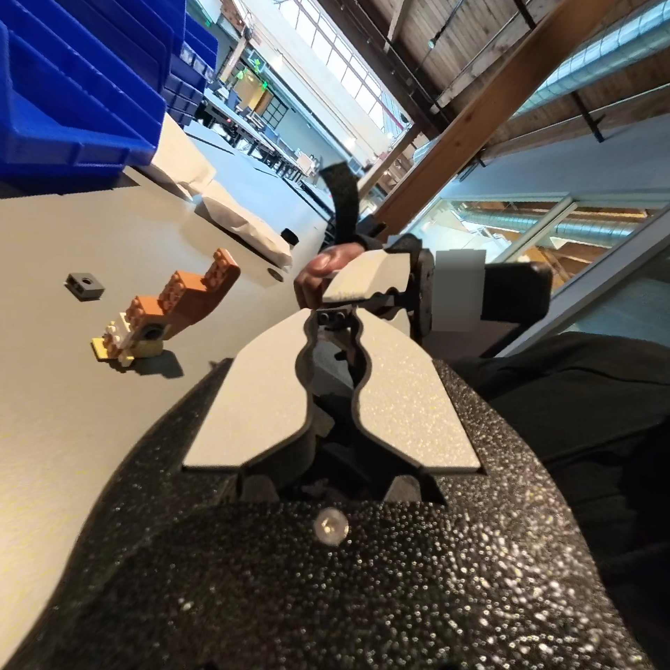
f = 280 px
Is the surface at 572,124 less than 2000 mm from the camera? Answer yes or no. no
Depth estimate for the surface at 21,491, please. about 113 mm
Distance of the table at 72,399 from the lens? about 147 mm
